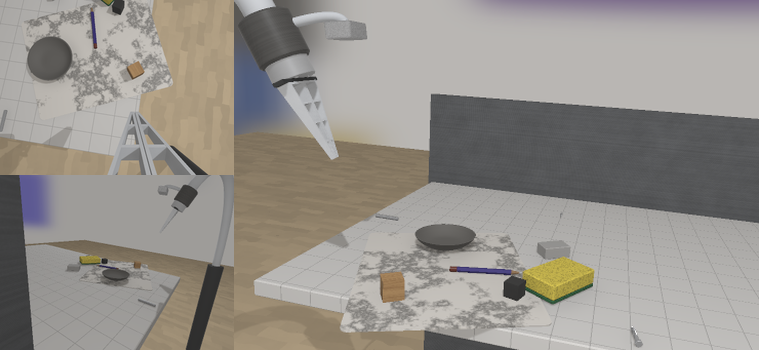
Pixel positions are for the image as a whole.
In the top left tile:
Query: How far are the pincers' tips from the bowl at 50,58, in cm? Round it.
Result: 32
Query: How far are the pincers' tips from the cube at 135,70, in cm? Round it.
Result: 20
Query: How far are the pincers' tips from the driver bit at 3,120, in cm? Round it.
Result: 39
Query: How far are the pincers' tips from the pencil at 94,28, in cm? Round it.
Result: 31
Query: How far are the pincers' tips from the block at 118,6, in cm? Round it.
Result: 33
